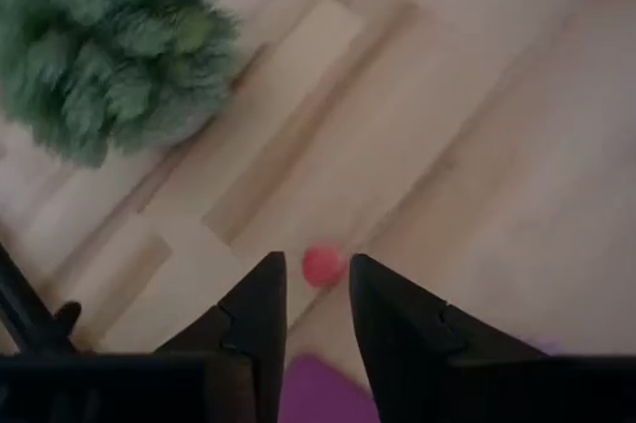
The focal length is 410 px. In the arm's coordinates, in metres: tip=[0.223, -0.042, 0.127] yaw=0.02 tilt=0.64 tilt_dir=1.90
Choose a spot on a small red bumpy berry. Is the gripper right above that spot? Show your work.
Small red bumpy berry: at (323, 258)
Going straight down, the gripper lands at: (350, 296)
Error right in the image ≈ -0.015 m
Error up in the image ≈ 0.022 m
Image right, in the arm's axes = (cos(yaw), sin(yaw)) = (cos(0.02), sin(0.02)) = (1.000, 0.020)
Image up, in the arm's axes = (-sin(yaw), cos(yaw)) = (-0.020, 1.000)
Move = error right × image right + error up × image up = -0.015 × (1.000, 0.020) + 0.022 × (-0.020, 1.000) = (-0.015, 0.022) m
Goal = tip + move = (0.223, -0.042) + (-0.015, 0.022) = (0.208, -0.020) m
Distance to move = √((-0.015)² + 0.022²) = 0.027 m
Lined up (within 0.02 m)? 0.027 ≥ 0.02, so no
